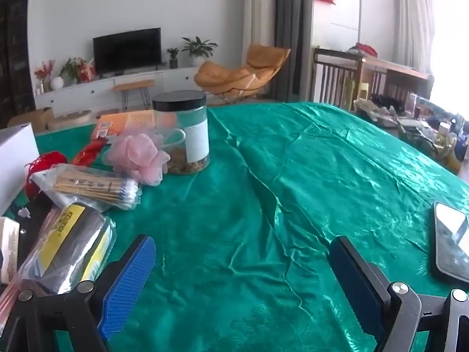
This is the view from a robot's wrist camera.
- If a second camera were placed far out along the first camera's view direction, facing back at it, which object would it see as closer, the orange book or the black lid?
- The orange book
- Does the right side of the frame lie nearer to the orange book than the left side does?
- No
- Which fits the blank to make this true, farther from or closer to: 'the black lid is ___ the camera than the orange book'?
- Closer to
